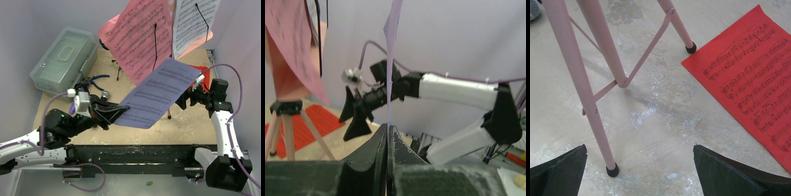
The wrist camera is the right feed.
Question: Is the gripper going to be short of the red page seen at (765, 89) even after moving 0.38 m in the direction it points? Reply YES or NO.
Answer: NO

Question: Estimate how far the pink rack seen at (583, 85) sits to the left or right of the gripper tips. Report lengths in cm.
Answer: left 4.9 cm

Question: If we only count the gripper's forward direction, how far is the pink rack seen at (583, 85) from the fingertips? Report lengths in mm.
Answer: 48 mm

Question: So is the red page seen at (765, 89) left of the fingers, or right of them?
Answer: right

